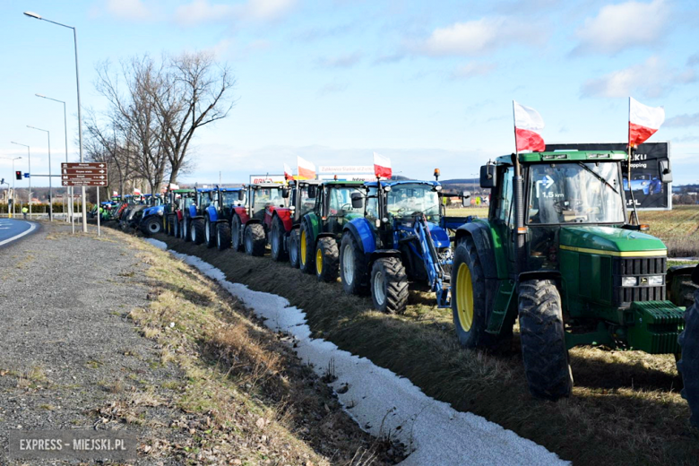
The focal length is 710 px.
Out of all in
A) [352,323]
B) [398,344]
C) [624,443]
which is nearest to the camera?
[624,443]

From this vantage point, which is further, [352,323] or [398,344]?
[352,323]

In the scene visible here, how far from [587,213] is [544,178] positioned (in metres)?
0.57

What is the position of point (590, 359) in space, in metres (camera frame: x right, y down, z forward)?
(2.70, 1.42, 7.96)

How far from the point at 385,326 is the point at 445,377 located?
8.30 feet

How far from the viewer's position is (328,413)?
815 cm

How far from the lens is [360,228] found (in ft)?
42.3

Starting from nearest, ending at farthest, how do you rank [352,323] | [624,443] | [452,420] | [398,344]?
[624,443], [452,420], [398,344], [352,323]

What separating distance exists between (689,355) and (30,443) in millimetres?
4821

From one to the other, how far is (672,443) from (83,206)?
88.7ft

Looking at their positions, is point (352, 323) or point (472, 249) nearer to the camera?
point (472, 249)

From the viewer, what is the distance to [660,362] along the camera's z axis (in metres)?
7.78

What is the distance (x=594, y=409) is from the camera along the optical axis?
21.1 feet

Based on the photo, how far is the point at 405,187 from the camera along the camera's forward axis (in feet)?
43.1

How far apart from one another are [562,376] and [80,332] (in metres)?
5.77

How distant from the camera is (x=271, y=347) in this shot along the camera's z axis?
10.6m

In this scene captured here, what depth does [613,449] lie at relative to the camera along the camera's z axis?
5734 millimetres

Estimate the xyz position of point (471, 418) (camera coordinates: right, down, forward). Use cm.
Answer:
(125, 188, 724)

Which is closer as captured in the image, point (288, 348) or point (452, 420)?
point (452, 420)

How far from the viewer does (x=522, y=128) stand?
749cm

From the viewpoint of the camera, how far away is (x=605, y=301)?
21.6 ft

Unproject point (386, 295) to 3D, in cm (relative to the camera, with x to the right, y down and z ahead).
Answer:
(59, 99, 1130)

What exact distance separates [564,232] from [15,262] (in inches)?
495
